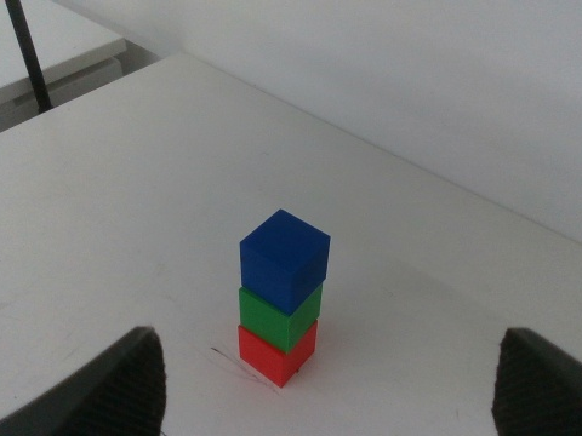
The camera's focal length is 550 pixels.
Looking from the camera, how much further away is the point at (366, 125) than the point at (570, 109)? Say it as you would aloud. seven inches
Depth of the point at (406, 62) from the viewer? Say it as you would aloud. twenty-six inches
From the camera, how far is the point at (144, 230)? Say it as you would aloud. twenty-four inches
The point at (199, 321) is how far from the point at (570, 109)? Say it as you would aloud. seventeen inches
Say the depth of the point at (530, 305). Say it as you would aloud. twenty-two inches
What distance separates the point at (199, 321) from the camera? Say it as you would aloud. twenty-one inches
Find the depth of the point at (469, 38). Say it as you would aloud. twenty-three inches
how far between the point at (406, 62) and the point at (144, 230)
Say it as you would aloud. fourteen inches
